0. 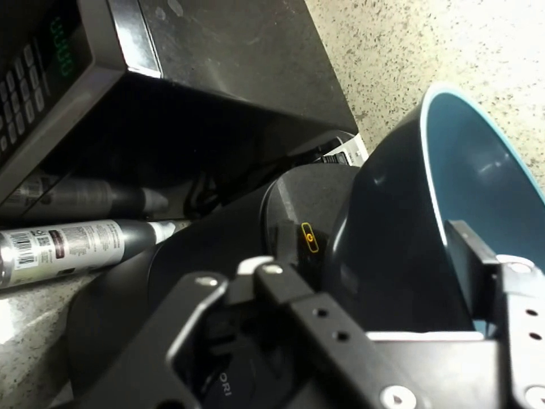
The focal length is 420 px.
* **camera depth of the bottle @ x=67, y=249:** 42 centimetres
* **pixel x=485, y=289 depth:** 14 centimetres
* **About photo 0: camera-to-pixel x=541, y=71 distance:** 41 centimetres
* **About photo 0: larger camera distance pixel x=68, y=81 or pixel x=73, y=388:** pixel x=73, y=388
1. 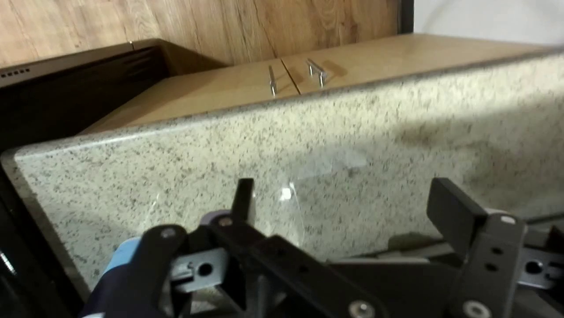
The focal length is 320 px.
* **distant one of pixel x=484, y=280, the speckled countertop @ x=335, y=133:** the speckled countertop @ x=335, y=133
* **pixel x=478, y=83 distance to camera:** 41 centimetres
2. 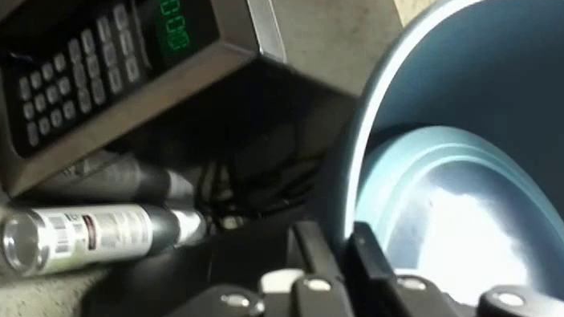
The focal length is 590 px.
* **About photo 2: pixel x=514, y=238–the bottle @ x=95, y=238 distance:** 34 centimetres
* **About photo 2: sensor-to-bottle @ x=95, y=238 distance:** 48 centimetres
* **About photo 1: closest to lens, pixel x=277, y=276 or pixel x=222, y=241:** pixel x=277, y=276
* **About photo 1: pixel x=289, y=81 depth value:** 68 centimetres
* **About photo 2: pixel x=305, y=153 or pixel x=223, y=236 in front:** pixel x=223, y=236
